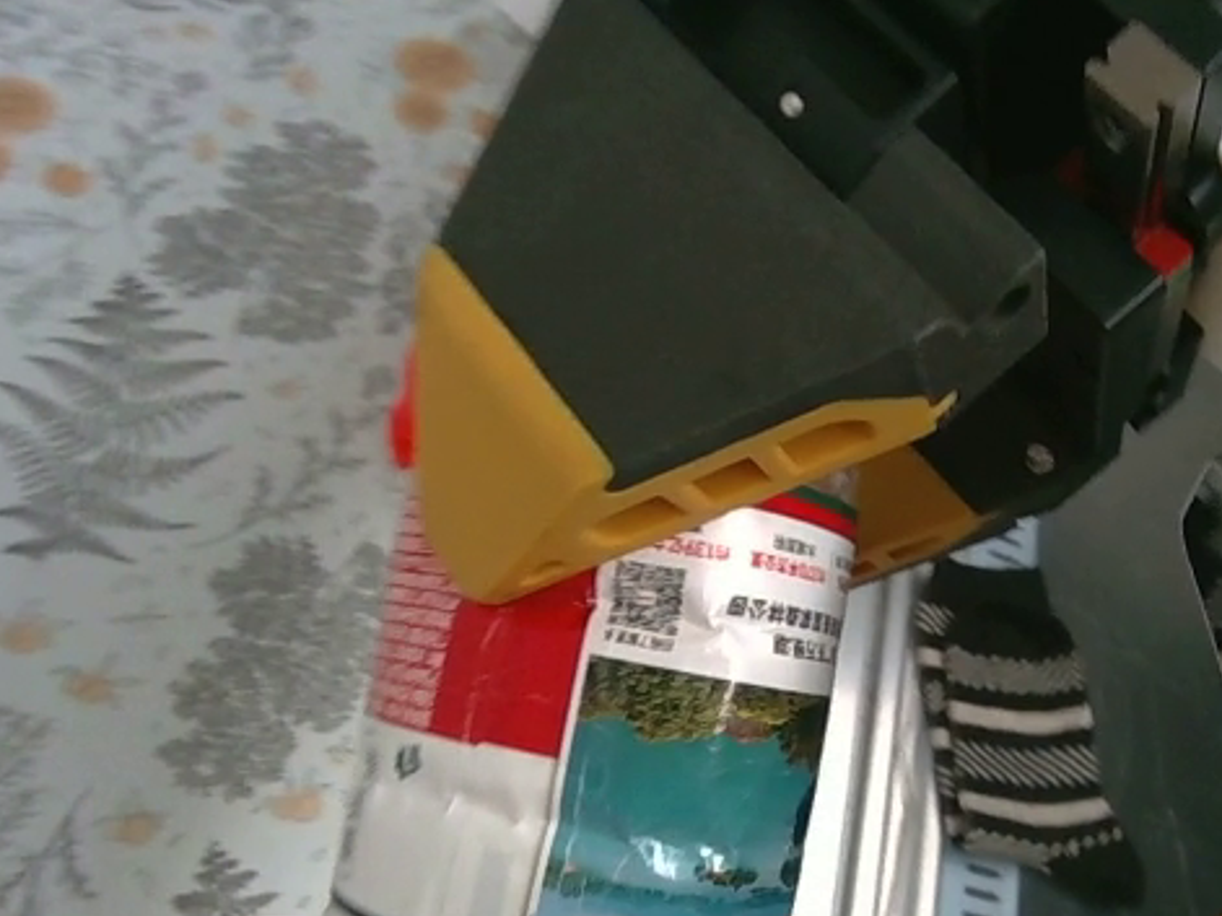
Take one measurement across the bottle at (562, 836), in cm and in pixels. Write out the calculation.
Physical size: about 5.9 cm
Edge pixels: (357, 797), (795, 882)
Size in the image = sqrt((795 - 357)^2 + (882 - 797)^2) = 446 px
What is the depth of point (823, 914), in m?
0.453
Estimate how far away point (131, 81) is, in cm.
54.5
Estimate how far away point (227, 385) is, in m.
0.484
